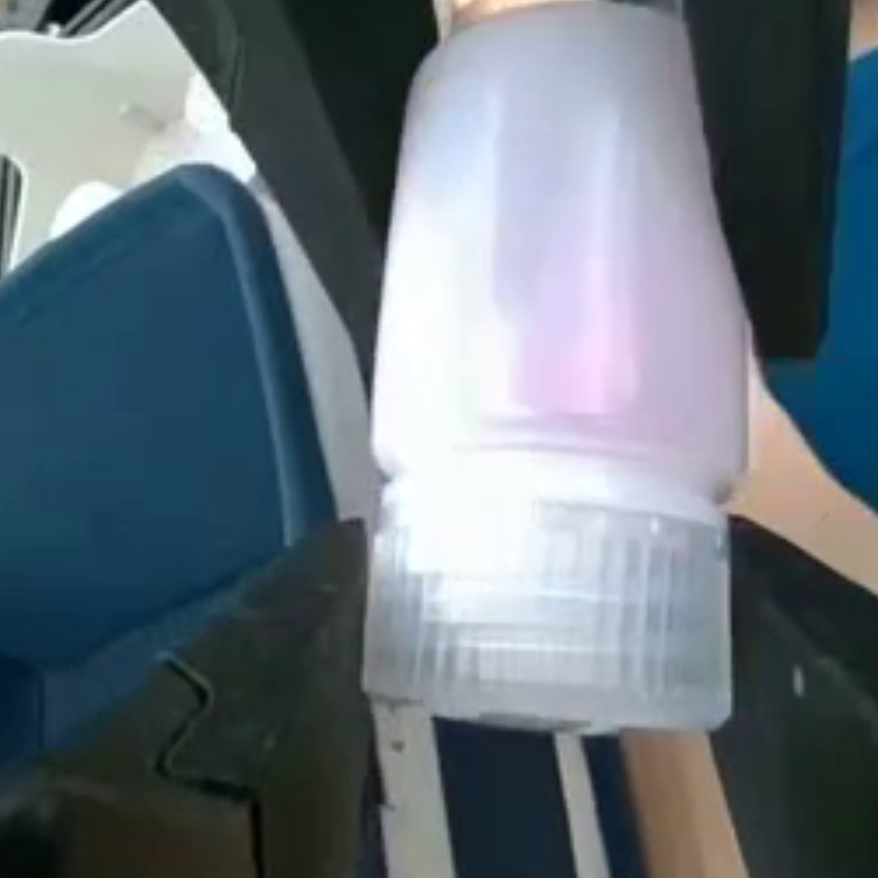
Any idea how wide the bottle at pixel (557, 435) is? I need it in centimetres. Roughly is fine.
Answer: 3 centimetres
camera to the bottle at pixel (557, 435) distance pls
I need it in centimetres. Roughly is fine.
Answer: 9 centimetres
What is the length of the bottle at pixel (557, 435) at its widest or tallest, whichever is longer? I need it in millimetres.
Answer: 62 millimetres
